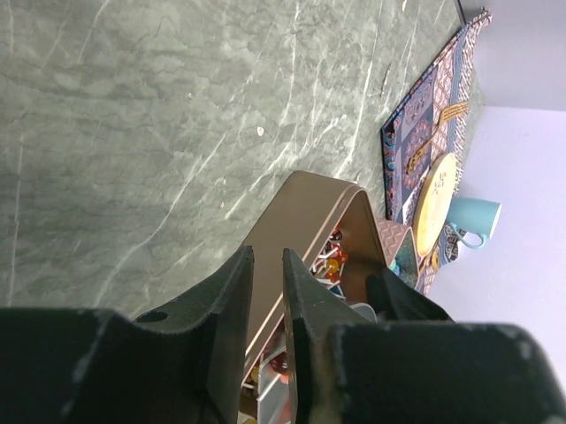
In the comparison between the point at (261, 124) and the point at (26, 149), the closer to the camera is the point at (26, 149).
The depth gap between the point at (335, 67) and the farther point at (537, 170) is 20.4 in.
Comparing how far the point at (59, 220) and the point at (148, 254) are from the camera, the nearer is the point at (59, 220).
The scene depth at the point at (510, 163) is 33.3 in.
